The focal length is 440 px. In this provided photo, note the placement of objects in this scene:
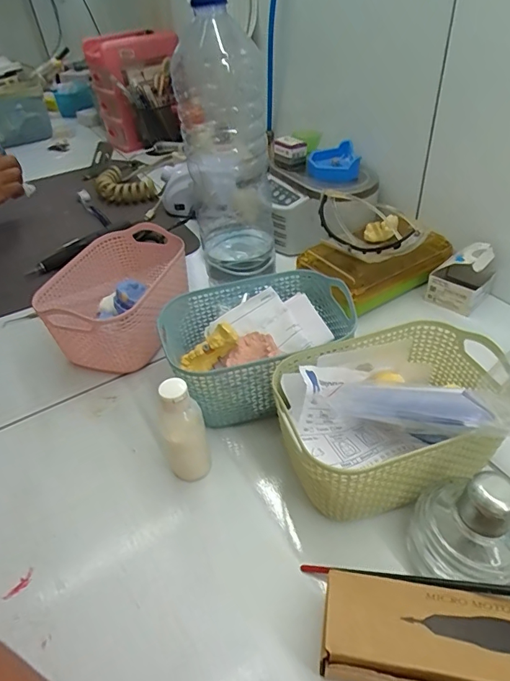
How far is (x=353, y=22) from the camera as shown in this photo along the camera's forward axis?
0.73 m

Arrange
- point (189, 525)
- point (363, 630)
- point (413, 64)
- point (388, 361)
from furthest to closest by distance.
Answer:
point (413, 64)
point (388, 361)
point (189, 525)
point (363, 630)

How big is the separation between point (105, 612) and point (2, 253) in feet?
2.27

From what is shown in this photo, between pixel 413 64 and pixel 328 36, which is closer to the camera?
pixel 328 36

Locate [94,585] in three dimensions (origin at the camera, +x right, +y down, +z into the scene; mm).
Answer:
(-117, 178, 320)

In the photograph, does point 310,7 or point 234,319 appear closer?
point 234,319

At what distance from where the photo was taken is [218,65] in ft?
1.26

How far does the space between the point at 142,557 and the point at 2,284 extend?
27.78 inches

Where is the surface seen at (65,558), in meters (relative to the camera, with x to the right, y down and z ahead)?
(-0.145, 0.166, 0.336)

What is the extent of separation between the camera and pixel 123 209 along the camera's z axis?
0.81m

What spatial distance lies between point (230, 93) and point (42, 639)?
460mm

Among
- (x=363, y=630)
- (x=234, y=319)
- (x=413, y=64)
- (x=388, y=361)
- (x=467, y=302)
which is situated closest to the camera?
(x=363, y=630)

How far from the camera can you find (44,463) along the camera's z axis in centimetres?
40.8

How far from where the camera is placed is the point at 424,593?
0.26m

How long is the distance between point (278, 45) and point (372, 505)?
0.68m

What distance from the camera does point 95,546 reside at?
341 millimetres

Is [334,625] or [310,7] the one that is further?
[310,7]

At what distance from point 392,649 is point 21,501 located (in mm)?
313

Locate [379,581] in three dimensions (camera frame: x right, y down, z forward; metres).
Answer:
(0.075, 0.146, 0.266)

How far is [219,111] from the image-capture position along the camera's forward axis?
0.47 metres

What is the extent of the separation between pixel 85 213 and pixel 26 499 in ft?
1.95

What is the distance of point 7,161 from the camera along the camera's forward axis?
2.183 ft

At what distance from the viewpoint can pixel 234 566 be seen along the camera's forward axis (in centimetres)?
31.6
